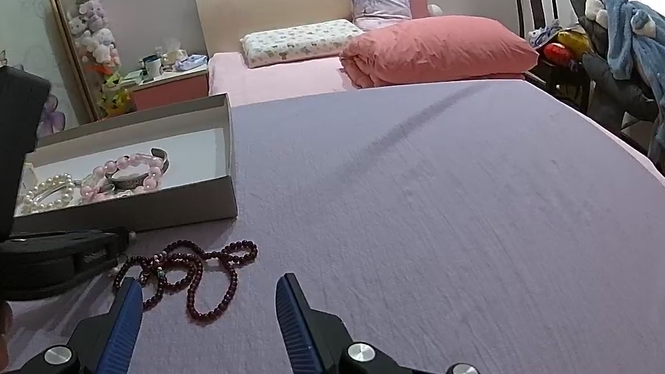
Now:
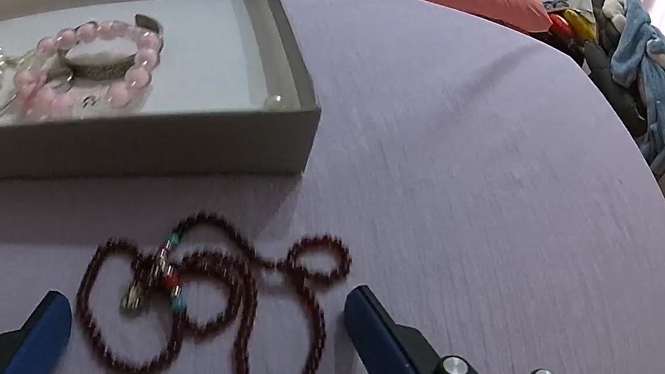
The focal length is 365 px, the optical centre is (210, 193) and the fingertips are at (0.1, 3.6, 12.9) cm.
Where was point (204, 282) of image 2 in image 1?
[177, 268]
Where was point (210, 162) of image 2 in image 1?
[184, 217]
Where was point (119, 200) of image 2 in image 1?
[139, 241]
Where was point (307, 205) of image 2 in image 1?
[238, 231]
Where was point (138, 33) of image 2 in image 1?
[150, 159]
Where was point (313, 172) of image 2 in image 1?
[244, 216]
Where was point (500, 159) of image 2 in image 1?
[394, 183]
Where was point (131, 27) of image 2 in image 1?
[147, 156]
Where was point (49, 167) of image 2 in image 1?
[101, 229]
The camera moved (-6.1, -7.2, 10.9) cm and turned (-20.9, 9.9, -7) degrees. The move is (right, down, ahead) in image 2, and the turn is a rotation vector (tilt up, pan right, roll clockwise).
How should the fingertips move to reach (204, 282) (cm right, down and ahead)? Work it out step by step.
Same point in image 1: (177, 268)
Lens distortion: small
Without the rotation = (177, 268) rotated by (20.9, -9.9, 7) degrees = (111, 125)
Disparity in y = 125 - 282 = -157 px
Pixels from centre = 125 - 193 = -68 px
Depth = (focal length * move down - pixels from centre * move ahead) / disparity = (365 * (-7.2) - (-68) * 10.9) / (-157) = (-2628 - (-741.2)) / (-157) = -1886.8 / (-157) = 12.0 cm
Right of the camera = (x - centre x) * depth / focal length = (204 - 210) * 12.0 / 365 = -0.2 cm
Down from the camera = (y - centre y) * depth / focal length = (282 - 193) * 12.0 / 365 = 2.9 cm
Offset = (right, down, depth) - fingertips = (-0.2, 2.9, 12.0) - (0.1, 3.6, 12.9) = (-0.3, -0.7, -0.9) cm
Between the fingers? yes
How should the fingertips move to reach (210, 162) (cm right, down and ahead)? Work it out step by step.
Same point in image 1: (184, 217)
Lens distortion: small
Without the rotation = (184, 217) rotated by (20.9, -9.9, 7) degrees = (121, 71)
Disparity in y = 71 - 162 = -91 px
Pixels from centre = 71 - 193 = -122 px
Depth = (focal length * move down - pixels from centre * move ahead) / disparity = (365 * (-7.2) - (-122) * 10.9) / (-91) = (-2628 - (-1329.8)) / (-91) = -1298.2 / (-91) = 14.3 cm
Right of the camera = (x - centre x) * depth / focal length = (210 - 210) * 14.3 / 365 = 0.0 cm
Down from the camera = (y - centre y) * depth / focal length = (162 - 193) * 14.3 / 365 = -1.2 cm
Offset = (right, down, depth) - fingertips = (0.0, -1.2, 14.3) - (0.1, 3.6, 12.9) = (-0.1, -4.8, 1.4) cm
Between the fingers? no
